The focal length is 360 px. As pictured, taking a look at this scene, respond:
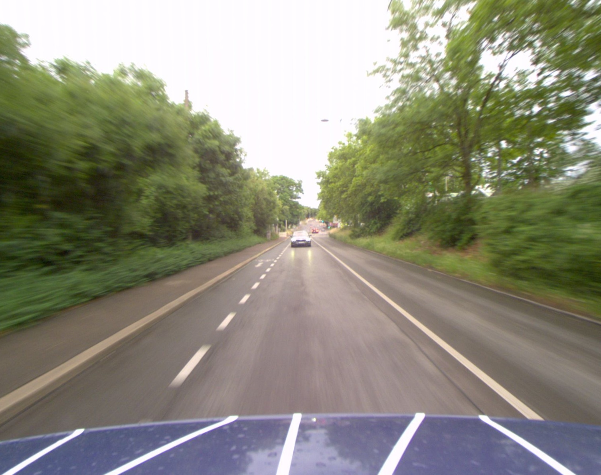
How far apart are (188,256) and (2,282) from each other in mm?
6778

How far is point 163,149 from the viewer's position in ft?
28.4

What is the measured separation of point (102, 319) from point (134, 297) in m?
2.02

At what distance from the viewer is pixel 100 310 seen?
22.8ft

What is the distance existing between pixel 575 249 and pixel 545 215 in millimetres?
898

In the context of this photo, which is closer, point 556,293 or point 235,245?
point 556,293

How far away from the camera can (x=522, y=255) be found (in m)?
9.05

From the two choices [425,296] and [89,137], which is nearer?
[89,137]

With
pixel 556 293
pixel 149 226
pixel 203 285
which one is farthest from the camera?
pixel 149 226

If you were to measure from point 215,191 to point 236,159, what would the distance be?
3.32 metres

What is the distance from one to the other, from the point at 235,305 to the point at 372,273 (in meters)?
6.59

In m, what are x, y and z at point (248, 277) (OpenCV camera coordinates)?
(-1.86, 1.41, 12.79)

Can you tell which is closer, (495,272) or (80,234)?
(80,234)

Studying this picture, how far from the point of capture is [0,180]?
21.6 feet

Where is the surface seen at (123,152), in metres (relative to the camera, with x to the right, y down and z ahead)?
(-3.92, -1.87, 7.96)

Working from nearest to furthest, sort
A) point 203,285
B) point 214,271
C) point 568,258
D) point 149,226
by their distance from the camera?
point 568,258, point 203,285, point 149,226, point 214,271

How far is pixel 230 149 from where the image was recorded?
65.1 feet

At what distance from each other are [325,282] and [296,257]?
9335mm

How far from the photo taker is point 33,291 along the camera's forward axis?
5991 millimetres

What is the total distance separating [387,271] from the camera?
14210 mm

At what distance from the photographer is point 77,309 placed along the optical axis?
261 inches

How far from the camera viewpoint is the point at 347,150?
43.3 metres

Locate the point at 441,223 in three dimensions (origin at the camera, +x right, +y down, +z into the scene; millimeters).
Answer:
(6954, -711, 17971)
